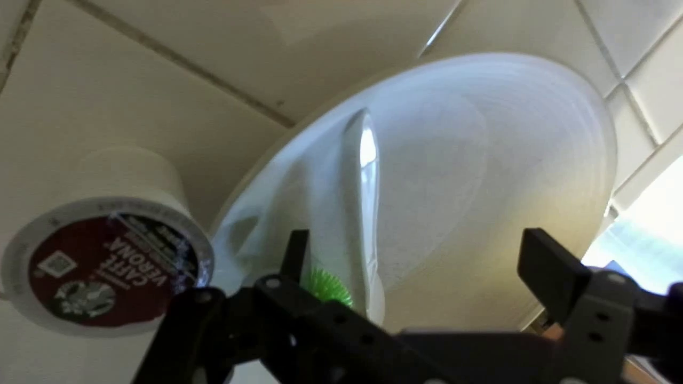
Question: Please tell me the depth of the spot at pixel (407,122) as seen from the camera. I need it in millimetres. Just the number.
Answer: 163

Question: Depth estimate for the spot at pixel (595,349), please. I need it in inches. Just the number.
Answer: 3.1

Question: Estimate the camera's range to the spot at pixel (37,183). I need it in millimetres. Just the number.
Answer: 132

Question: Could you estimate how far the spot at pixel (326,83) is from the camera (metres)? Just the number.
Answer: 0.151

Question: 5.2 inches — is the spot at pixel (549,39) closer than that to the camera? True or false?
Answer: False

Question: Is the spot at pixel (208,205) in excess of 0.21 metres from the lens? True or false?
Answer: False

